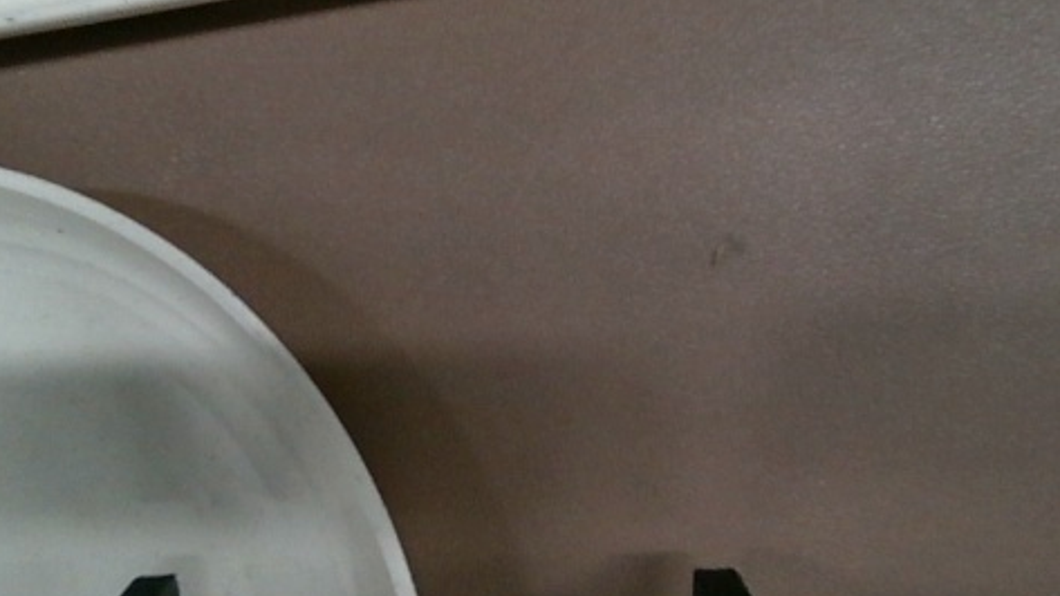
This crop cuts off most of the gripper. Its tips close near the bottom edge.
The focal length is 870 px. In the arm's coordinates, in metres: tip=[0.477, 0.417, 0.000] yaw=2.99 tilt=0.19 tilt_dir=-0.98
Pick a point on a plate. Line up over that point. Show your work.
Plate: pixel (34, 415)
Spot straight below the gripper: (439, 588)
Offset right in the picture ~ -0.080 m
Offset up in the picture ~ 0.033 m
Picture right, in the arm's axes = (cos(yaw), sin(yaw)) = (cos(2.99), sin(2.99)) = (-0.989, 0.151)
Picture up, in the arm's axes = (-sin(yaw), cos(yaw)) = (-0.151, -0.989)
Move = offset right * picture right + offset up * picture up = -0.080 * (-0.989, 0.151) + 0.033 * (-0.151, -0.989) = (0.074, -0.045) m
Goal = tip + move = (0.477, 0.417) + (0.074, -0.045) = (0.551, 0.372) m
Distance to move = sqrt(0.074**2 + (-0.045)**2) = 0.087 m
Lined up before moving (within 0.02 m)? 0.087 >= 0.02, so no
